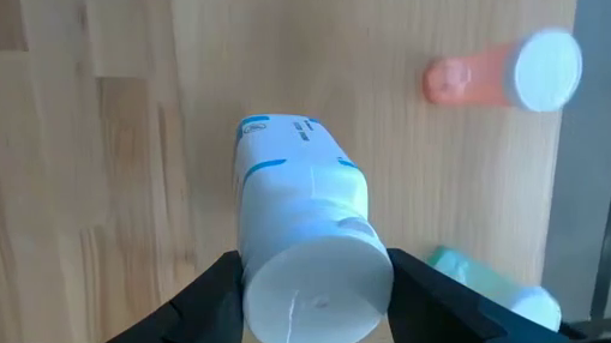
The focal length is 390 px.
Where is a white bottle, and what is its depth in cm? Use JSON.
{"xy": [312, 250], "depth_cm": 9.0}
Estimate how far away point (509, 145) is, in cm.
20.4
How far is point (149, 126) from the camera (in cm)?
31.0
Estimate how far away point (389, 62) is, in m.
0.182
